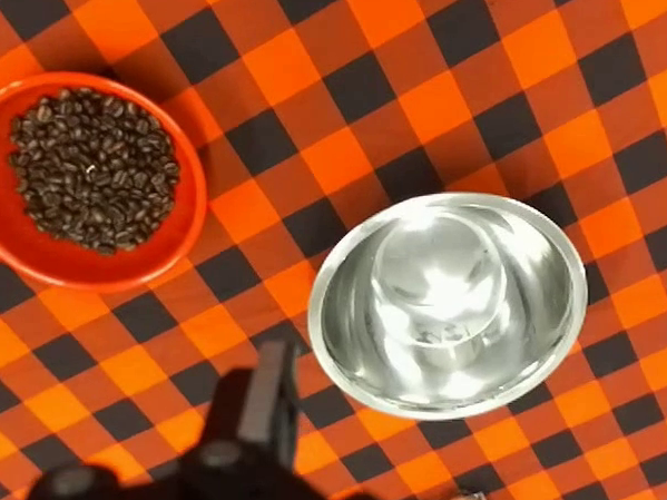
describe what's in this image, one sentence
A dark gripper reaches in over an orange and black checkered cloth that holds a red-orange dish of coffee beans and a shiny metal bowl.
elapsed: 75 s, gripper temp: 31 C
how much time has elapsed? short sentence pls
75 s have elapsed.
So how far away from us is the beans near (96, 169) in this picture? I need it in cm.
Maybe 59.7 cm.
Which one is more in the foreground, the spot at pixel (608, 49) or the spot at pixel (480, 435)?
The spot at pixel (608, 49) is closest.
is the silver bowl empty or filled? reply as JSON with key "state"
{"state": "empty"}
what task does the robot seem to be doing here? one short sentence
It looks like it's about to transfer coffee beans into another container.
Please tell me the depth of the spot at pixel (229, 176) as seen from the camera. I need it in cm.
It's about 60.4 cm away.
What is the depth separation between the spot at pixel (276, 393) and the spot at pixel (542, 189), the farther of the two? I need it in cm.
My estimate is 48.2 cm.
